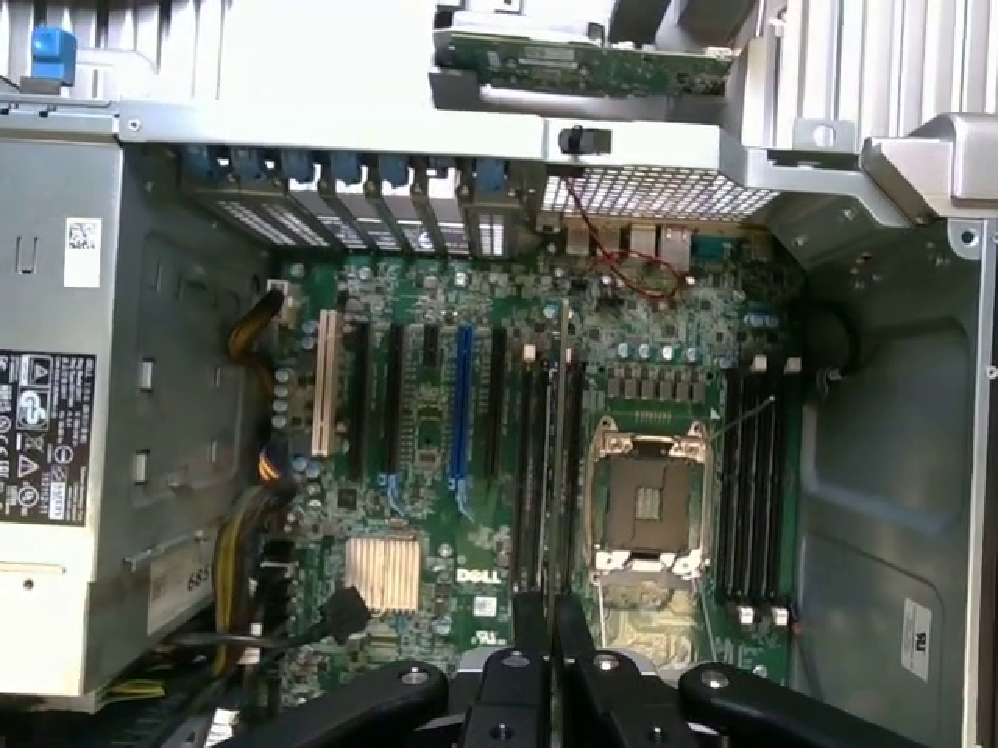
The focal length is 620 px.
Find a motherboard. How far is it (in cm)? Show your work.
Location: (496, 429)
Opposite edges: (295, 475), (796, 452)
Size in pixels = √((796 - 295)² + (475 - 452)²) = 502 px
Physical size ≈ 30.6 cm
Depth = focal length · physical size / size in pixels = 620 · 30.6 / 502 = 37.8 cm
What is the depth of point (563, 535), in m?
0.372
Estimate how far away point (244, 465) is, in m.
0.352
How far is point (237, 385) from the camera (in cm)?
34.2
